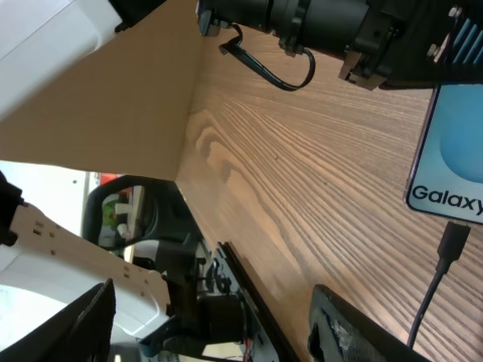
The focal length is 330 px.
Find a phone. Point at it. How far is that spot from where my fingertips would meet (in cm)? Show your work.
Where the fingertips would meet: at (211, 300), depth ≈ 9.5 cm
Phone: at (473, 174), depth ≈ 19.1 cm
Forward = object depth − fingertip depth = 19.1 − 9.5 = 9.6 cm
Right of the fingertips ≈ 15.5 cm
Down from the fingertips ≈ -3.8 cm
Total distance = √(forward² + right² + down²) = √(9.6² + 15.5² + (-3.8)²) = 18.6 cm
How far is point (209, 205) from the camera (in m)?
0.68
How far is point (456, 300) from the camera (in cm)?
22.7
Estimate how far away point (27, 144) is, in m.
0.80
